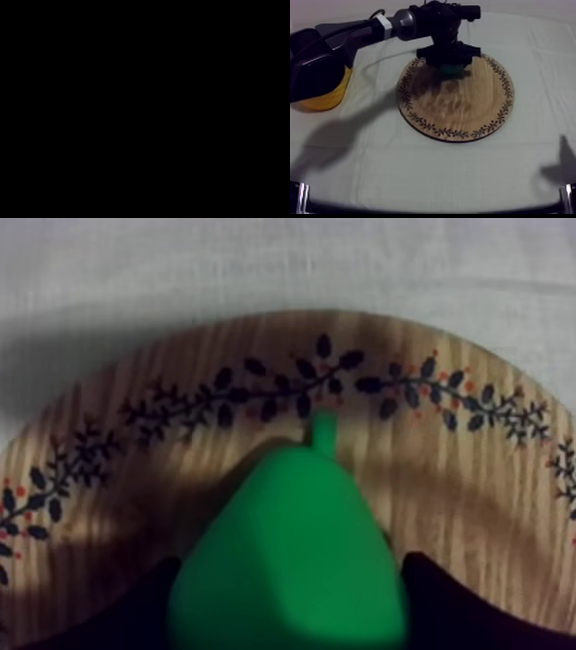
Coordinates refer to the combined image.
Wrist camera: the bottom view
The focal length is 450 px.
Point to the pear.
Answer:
(295,551)

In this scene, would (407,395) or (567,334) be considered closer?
(407,395)

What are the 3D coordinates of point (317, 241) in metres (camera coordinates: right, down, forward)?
(0.012, -0.079, 0.170)

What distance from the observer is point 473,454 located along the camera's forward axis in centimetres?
15.8

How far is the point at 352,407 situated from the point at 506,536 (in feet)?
0.270

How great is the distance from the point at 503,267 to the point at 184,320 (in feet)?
0.478

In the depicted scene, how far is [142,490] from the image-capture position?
0.147m

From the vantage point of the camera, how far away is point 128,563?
0.145 metres

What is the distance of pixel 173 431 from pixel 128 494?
0.027m

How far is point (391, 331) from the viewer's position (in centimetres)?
15.6

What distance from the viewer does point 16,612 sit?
0.137 metres

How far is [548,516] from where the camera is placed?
0.521ft

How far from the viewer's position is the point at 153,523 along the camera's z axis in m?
0.147

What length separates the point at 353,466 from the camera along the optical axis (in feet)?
0.506

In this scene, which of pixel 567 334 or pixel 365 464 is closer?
pixel 365 464

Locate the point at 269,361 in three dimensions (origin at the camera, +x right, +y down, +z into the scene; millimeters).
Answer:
(-6, -25, 153)

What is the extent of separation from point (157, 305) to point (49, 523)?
0.091m
